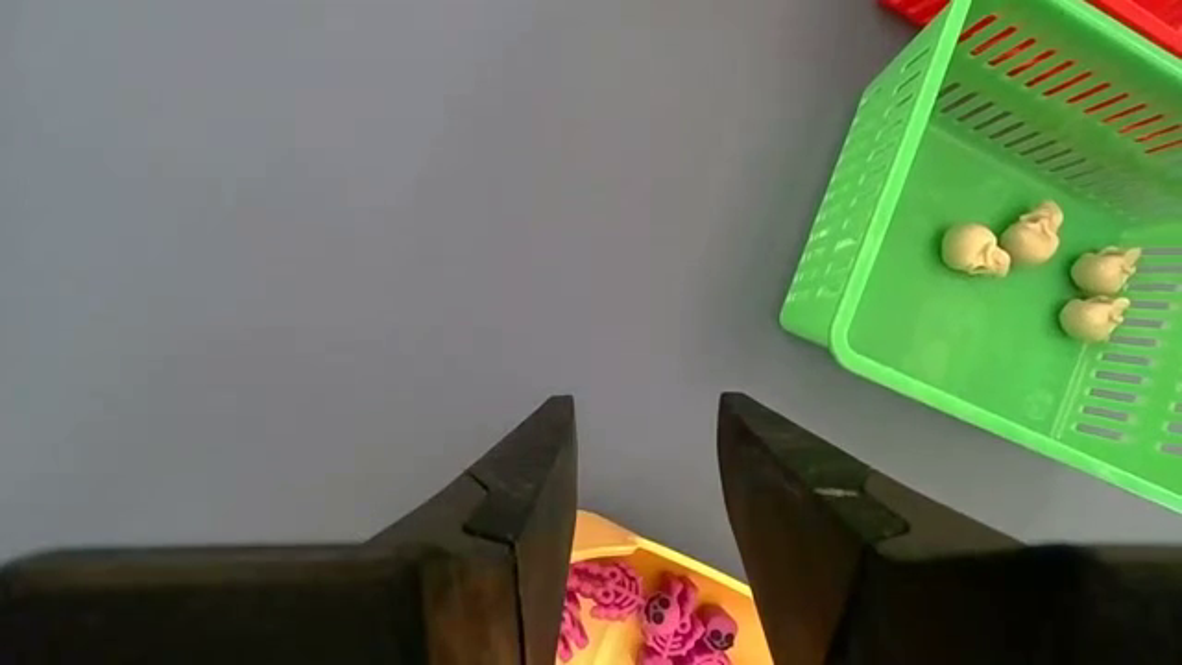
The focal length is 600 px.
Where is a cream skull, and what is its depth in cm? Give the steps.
Location: (970, 250)
Edges: (974, 274), (978, 224)
Apparent span = sqrt((978 - 974)**2 + (274 - 224)**2) = 50 px
Physical span ~ 1.7 cm
Depth = focal length * physical span / apparent span = 600 * 1.7 / 50 = 20.4 cm
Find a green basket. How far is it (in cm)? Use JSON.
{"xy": [1020, 113], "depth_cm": 19.2}
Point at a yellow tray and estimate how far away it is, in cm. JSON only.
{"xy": [604, 542], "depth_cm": 15.2}
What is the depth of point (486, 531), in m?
0.061
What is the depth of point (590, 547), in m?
0.146
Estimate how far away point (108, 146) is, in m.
0.164
